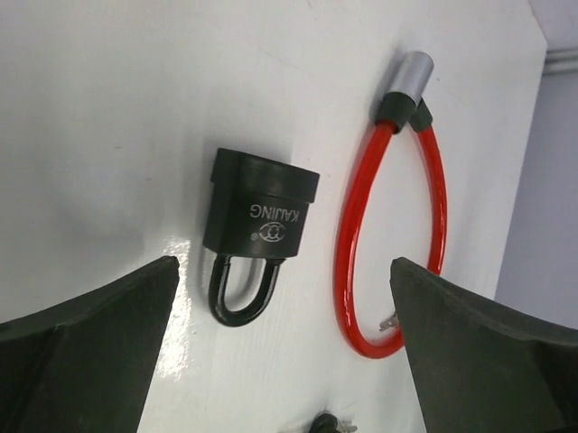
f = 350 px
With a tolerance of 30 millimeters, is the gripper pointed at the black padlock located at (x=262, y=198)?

yes

